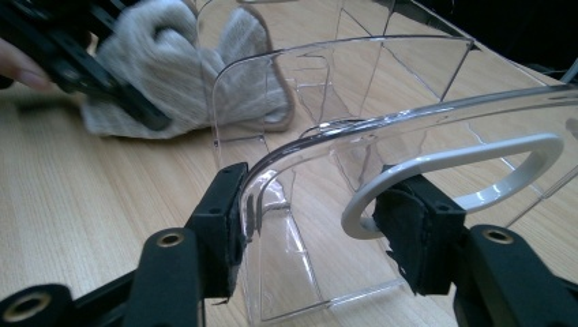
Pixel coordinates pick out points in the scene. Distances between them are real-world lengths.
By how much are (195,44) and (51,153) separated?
0.513 feet

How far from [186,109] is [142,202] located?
0.271 feet

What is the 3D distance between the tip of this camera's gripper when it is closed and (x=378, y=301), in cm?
11.8

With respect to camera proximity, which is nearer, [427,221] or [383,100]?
[427,221]

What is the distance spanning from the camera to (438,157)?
0.085 m

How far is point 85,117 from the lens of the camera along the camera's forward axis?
0.791 ft

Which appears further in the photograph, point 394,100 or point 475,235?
point 394,100

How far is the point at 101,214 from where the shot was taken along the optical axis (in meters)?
0.214

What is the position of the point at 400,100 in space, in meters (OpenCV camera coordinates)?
(0.128, -0.072, 0.338)

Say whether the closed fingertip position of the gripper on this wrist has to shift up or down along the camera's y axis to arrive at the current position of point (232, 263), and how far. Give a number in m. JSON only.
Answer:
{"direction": "down", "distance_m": 0.019}

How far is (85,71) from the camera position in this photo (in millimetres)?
204

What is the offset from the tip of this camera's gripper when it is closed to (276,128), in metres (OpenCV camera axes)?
(-0.021, -0.040, 0.175)

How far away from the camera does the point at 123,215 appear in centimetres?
21.4

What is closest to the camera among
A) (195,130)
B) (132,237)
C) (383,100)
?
(132,237)

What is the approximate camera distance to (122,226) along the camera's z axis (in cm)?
20.8

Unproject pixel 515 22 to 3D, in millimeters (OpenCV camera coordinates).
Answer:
(1138, -705, 1472)

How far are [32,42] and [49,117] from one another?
116 millimetres

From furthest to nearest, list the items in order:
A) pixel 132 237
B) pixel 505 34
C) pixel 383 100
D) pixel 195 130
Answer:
pixel 505 34 → pixel 383 100 → pixel 195 130 → pixel 132 237

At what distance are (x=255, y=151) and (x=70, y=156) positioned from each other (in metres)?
0.157

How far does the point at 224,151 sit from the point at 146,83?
83 millimetres

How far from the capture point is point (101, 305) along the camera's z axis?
63 mm

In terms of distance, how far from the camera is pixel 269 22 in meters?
0.462

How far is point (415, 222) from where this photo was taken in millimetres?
79

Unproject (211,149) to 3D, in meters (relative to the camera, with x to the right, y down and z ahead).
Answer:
(-0.069, -0.013, 0.266)

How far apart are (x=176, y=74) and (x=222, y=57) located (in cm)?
4.3

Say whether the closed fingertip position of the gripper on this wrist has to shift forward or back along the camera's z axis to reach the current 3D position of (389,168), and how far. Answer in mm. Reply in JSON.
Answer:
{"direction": "back", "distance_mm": 25}

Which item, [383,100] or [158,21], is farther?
[383,100]
